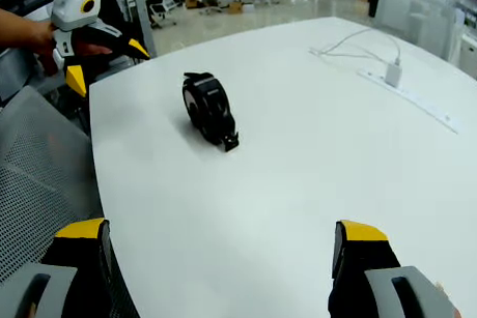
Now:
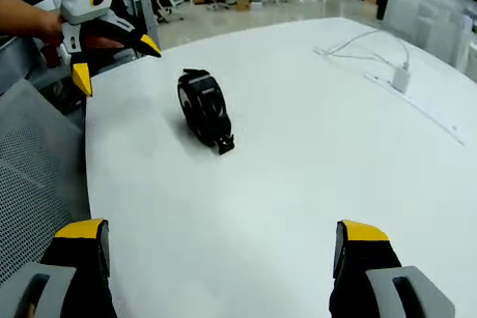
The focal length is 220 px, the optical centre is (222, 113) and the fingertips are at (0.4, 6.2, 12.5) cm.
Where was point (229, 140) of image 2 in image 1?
[234, 137]
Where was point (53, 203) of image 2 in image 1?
[66, 206]
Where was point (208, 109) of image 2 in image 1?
[214, 109]
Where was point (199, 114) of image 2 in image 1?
[205, 114]
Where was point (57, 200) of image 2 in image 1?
[69, 202]
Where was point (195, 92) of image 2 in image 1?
[201, 94]
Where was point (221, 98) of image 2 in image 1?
[225, 99]
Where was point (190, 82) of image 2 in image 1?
[195, 84]
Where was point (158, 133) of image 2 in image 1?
[162, 133]
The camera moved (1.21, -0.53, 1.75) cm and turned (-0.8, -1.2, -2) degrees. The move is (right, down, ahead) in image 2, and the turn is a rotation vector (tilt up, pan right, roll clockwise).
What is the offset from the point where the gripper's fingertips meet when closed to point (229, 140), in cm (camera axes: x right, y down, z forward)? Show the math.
In image 1: (234, 137)
Lens distortion: small
With the camera's turn undone = (234, 137) rotated by (0.8, 1.2, 2) degrees = (238, 134)
Disparity in x = 238 - 229 = 9 px, too small to triangulate
Estimated depth ≈ 29.1 cm
Right of the camera = (x - centre x) * depth / focal length = (229 - 222) * 29.1 / 220 = 0.9 cm
Down from the camera = (y - centre y) * depth / focal length = (140 - 113) * 29.1 / 220 = 3.6 cm
From the fingertips = (right, down, depth) - fingertips = (0.9, 3.6, 29.1) - (0.4, 6.2, 12.5) = (0.5, -2.6, 16.6) cm
Between the fingers? no
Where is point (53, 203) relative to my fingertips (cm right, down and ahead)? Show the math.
In image 1: (66, 206)
Lens distortion: too large to triangulate
Estimated depth ≈ 20.5 cm
Right of the camera ≈ -22.0 cm
Down from the camera ≈ 11.7 cm
From the fingertips = (right, down, depth) - fingertips = (-22.0, 11.7, 20.5) - (0.4, 6.2, 12.5) = (-22.4, 5.5, 8.0) cm
Between the fingers? no
